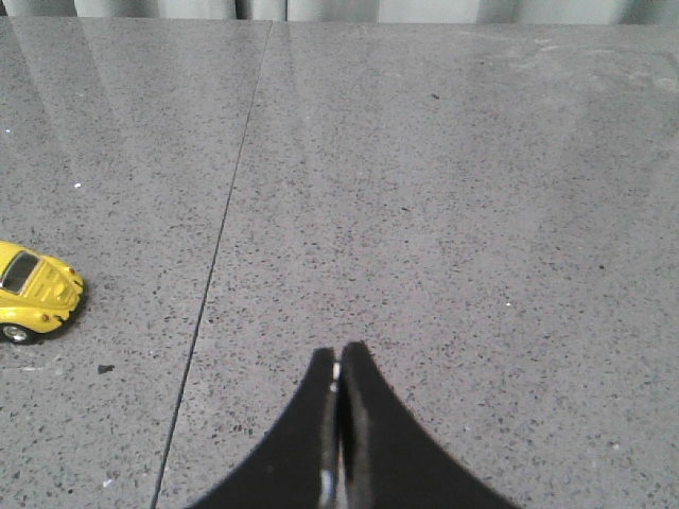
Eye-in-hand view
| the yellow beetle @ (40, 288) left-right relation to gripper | left |
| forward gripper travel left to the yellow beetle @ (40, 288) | 14.5 centimetres |
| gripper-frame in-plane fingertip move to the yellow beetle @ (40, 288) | 15.5 centimetres left / 4.6 centimetres down |
